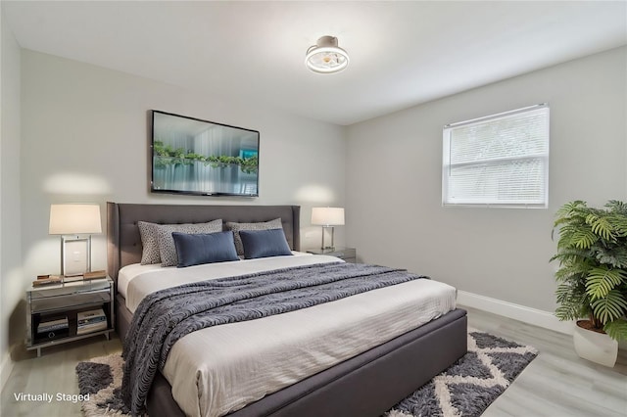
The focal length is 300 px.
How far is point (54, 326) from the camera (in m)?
2.412
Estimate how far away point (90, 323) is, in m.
2.584
